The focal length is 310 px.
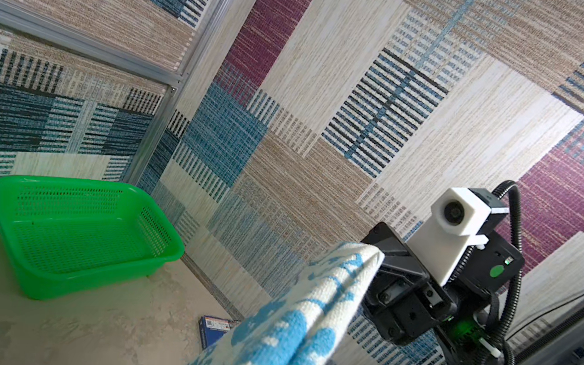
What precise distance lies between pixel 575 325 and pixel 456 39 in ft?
1.790

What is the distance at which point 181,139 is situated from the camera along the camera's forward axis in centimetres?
90.0

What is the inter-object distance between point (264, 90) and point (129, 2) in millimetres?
347

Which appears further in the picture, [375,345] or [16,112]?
[375,345]

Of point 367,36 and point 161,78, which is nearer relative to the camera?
point 367,36

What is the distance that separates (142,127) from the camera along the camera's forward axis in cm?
87.4

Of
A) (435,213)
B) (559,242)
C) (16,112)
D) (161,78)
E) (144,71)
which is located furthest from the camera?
(161,78)

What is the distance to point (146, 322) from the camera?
24.15 inches

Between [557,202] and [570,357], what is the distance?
26.7 cm

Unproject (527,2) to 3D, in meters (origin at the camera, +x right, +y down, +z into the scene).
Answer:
(0.409, -0.296, 0.652)

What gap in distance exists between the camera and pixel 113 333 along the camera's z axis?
1.783 feet

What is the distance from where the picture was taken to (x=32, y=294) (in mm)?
478

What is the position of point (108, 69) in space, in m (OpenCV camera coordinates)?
(-0.425, -0.245, 0.676)

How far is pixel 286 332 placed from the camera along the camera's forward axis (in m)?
0.130

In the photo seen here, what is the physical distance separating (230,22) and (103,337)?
76.0 cm

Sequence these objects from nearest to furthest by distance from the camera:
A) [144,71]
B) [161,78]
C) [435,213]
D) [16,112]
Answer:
[435,213] < [16,112] < [144,71] < [161,78]

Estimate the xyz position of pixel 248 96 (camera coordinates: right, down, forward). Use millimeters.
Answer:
(-122, -211, 826)

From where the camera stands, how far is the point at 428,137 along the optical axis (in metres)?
0.711

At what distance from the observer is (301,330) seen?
0.137m

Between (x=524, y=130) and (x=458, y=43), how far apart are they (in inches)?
7.77

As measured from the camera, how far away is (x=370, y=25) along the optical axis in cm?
73.0

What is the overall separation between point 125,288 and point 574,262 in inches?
35.49

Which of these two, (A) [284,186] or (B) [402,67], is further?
(A) [284,186]
